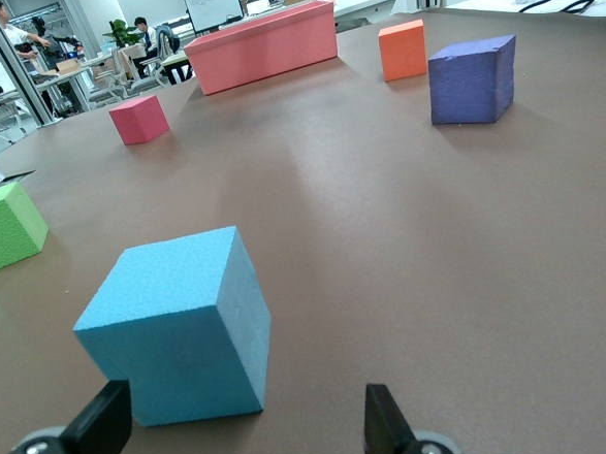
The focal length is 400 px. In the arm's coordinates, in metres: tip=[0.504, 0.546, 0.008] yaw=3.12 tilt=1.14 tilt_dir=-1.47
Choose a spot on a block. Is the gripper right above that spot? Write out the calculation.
Block: pixel (177, 328)
Where the gripper would land: (251, 391)
Gap right in the picture ~ -0.017 m
Gap up in the picture ~ 0.004 m
Picture right, in the arm's axes = (cos(yaw), sin(yaw)) = (cos(3.12), sin(3.12)) = (-1.000, 0.022)
Picture up, in the arm's axes = (-sin(yaw), cos(yaw)) = (-0.022, -1.000)
Move = gap right * picture right + gap up * picture up = -0.017 * (-1.000, 0.022) + 0.004 * (-0.022, -1.000) = (0.017, -0.004) m
Goal = tip + move = (0.504, 0.546) + (0.017, -0.004) = (0.521, 0.542) m
Length of the move = sqrt(0.017**2 + (-0.004)**2) = 0.017 m
Lined up (within 0.02 m)? 0.017 < 0.02, so yes
